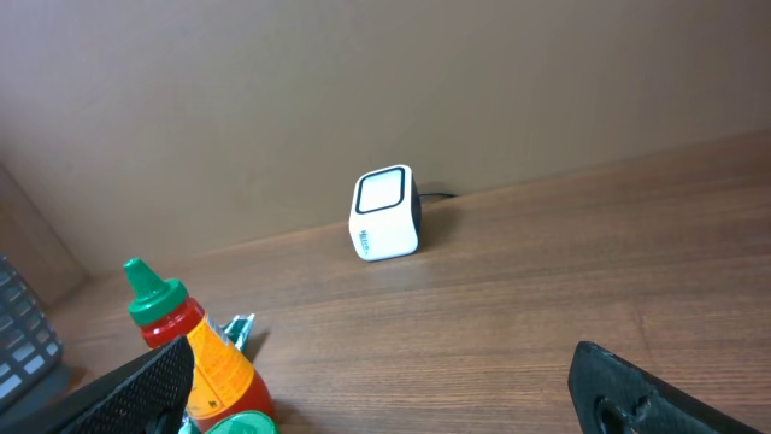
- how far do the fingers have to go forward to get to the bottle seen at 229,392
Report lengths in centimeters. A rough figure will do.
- Around 15 cm.
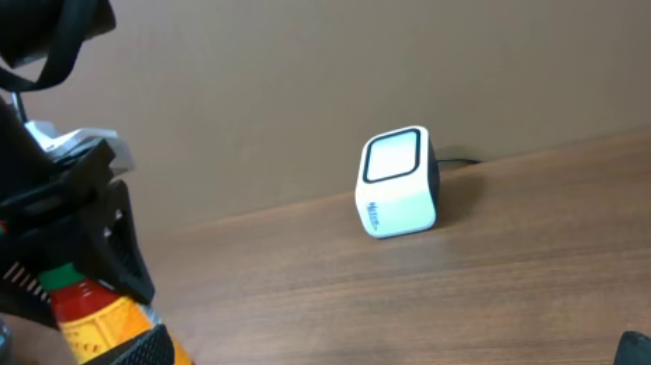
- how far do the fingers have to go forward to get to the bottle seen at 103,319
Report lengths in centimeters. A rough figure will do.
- Around 13 cm.
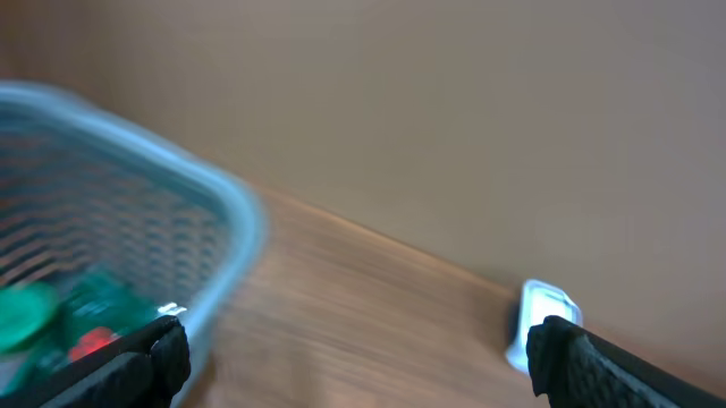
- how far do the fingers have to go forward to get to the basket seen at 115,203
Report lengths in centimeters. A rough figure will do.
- Around 27 cm.
